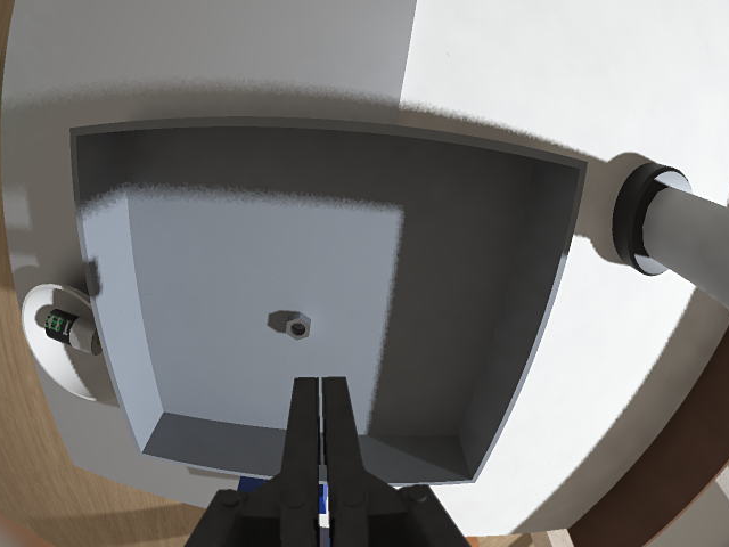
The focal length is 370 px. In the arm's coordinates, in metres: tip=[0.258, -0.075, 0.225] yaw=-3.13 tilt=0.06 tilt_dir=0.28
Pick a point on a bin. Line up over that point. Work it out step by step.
Bin: pixel (333, 245)
Spot straight below the gripper: (329, 267)
Error right in the image ≈ 0.002 m
Error up in the image ≈ 0.015 m
Image right, in the arm's axes = (cos(yaw), sin(yaw)) = (cos(-3.13), sin(-3.13)) = (-1.000, -0.012)
Image up, in the arm's axes = (-sin(yaw), cos(yaw)) = (0.012, -1.000)
Move = error right × image right + error up × image up = 0.002 × (-1.000, -0.012) + 0.015 × (0.012, -1.000) = (-0.002, -0.015) m
Goal = tip + move = (0.258, -0.075) + (-0.002, -0.015) = (0.256, -0.090) m
Length of the move = √((-0.002)² + (-0.015)²) = 0.015 m
Lined up to begin with (within 0.02 m)? 0.015 < 0.02, so yes
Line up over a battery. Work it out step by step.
Battery: pixel (73, 331)
Spot straight below the gripper: (329, 267)
Error right in the image ≈ -0.201 m
Error up in the image ≈ -0.043 m
Image right, in the arm's axes = (cos(yaw), sin(yaw)) = (cos(-3.13), sin(-3.13)) = (-1.000, -0.012)
Image up, in the arm's axes = (-sin(yaw), cos(yaw)) = (0.012, -1.000)
Move = error right × image right + error up × image up = -0.201 × (-1.000, -0.012) + (-0.043) × (0.012, -1.000) = (0.200, 0.045) m
Goal = tip + move = (0.258, -0.075) + (0.200, 0.045) = (0.458, -0.030) m
Length of the move = √(0.200² + 0.045²) = 0.205 m
Lined up to begin with (within 0.02 m)? 0.205 ≥ 0.02, so no
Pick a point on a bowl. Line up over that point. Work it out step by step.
Bowl: pixel (60, 357)
Spot straight below the gripper: (329, 267)
Error right in the image ≈ -0.248 m
Error up in the image ≈ -0.084 m
Image right, in the arm's axes = (cos(yaw), sin(yaw)) = (cos(-3.13), sin(-3.13)) = (-1.000, -0.012)
Image up, in the arm's axes = (-sin(yaw), cos(yaw)) = (0.012, -1.000)
Move = error right × image right + error up × image up = -0.248 × (-1.000, -0.012) + (-0.084) × (0.012, -1.000) = (0.247, 0.087) m
Goal = tip + move = (0.258, -0.075) + (0.247, 0.087) = (0.505, 0.012) m
Length of the move = √(0.247² + 0.087²) = 0.262 m
Lined up to begin with (within 0.02 m)? 0.262 ≥ 0.02, so no
